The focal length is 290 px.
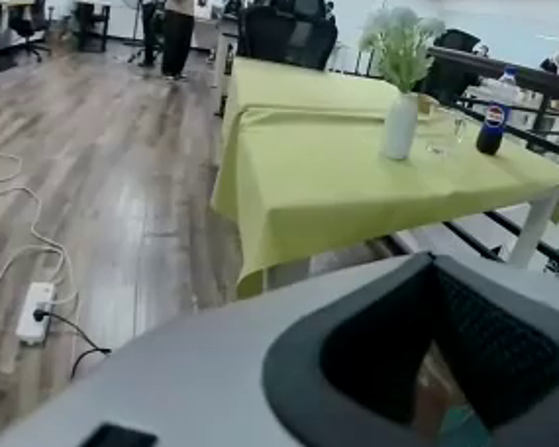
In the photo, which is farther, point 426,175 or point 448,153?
point 448,153

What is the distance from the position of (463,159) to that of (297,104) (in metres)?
0.437

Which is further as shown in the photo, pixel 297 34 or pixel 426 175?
pixel 297 34

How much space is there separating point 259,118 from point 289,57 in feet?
3.431

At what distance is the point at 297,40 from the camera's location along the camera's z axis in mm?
1351

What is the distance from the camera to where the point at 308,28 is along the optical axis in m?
1.294

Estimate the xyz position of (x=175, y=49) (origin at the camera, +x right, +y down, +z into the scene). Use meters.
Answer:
(-1.507, -2.043, 3.643)

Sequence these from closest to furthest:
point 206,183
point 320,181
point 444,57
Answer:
1. point 320,181
2. point 444,57
3. point 206,183

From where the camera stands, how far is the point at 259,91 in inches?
31.52

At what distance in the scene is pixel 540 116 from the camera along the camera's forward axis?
1521mm

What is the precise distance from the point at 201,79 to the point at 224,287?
11.773ft

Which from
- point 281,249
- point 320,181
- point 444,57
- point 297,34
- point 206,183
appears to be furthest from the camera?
point 206,183

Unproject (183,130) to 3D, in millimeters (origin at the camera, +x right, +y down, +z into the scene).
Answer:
(-802, -689, 2488)

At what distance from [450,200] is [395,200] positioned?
0.107 metres

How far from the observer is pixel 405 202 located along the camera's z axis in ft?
1.302

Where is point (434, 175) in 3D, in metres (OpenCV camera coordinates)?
(0.261, -0.072, 0.466)

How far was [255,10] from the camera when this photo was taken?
133.2 cm

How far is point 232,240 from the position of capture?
1493 mm

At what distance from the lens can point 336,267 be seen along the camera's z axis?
1375 millimetres

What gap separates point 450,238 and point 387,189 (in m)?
1.180

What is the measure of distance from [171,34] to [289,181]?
13.430ft

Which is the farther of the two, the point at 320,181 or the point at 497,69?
the point at 497,69

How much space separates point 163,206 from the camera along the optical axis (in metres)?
1.649
